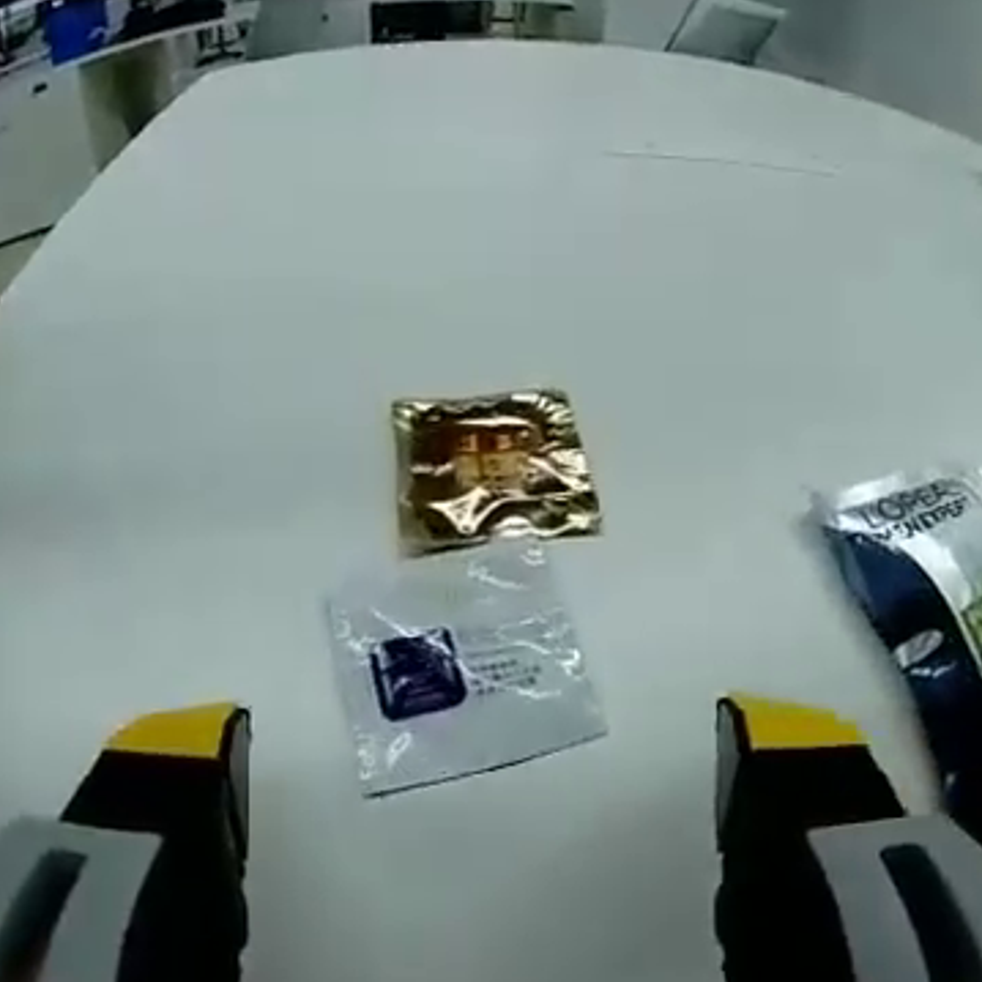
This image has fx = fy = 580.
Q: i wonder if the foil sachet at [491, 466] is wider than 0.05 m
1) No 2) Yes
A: 2) Yes
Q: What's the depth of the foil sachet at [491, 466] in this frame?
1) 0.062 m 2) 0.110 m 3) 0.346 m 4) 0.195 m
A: 4) 0.195 m
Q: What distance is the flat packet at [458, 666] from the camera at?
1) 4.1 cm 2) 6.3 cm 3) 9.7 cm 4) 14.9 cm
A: 4) 14.9 cm
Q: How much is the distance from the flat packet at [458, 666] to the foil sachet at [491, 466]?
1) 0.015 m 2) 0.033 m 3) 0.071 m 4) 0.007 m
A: 3) 0.071 m
